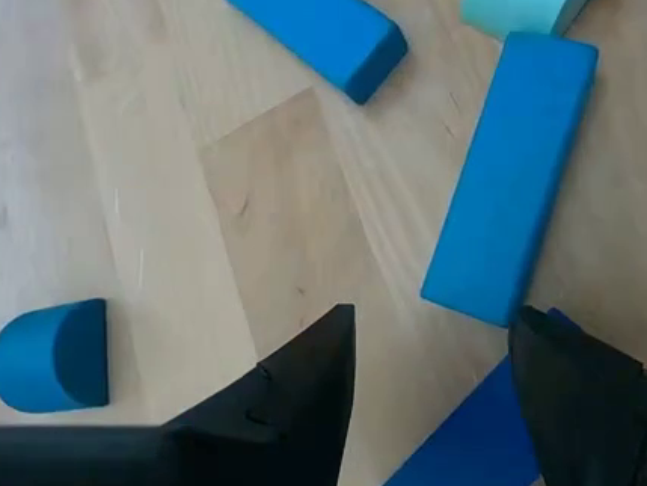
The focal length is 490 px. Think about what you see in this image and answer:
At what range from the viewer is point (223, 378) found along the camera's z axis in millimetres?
164

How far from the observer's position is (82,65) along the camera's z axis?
0.214 m

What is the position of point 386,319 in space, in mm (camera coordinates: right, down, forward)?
(19, 22, 143)

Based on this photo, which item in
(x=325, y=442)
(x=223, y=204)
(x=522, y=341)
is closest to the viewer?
(x=325, y=442)

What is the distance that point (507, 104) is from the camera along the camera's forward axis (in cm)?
12.2

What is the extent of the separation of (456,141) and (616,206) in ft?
0.157

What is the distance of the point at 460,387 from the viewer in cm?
13.1

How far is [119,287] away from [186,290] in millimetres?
30

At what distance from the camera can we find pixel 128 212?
0.192 metres

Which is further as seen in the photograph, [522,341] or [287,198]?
[287,198]

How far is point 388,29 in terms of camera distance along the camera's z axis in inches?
5.51

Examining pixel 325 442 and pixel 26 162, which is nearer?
pixel 325 442

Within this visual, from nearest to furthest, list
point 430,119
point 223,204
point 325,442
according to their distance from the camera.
1. point 325,442
2. point 430,119
3. point 223,204

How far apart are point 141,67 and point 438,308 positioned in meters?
0.148

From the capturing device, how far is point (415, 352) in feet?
0.451

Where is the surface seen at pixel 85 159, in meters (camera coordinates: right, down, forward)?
(-0.092, -0.033, 0.205)

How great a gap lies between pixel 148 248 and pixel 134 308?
2.2cm

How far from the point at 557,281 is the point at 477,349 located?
28 millimetres

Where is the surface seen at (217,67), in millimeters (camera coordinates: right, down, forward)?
(-37, -63, 183)

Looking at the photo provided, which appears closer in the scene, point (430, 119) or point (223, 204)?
point (430, 119)

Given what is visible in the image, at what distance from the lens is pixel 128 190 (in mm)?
193

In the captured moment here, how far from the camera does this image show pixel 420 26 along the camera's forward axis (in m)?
0.150

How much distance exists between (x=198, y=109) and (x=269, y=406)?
14.4cm
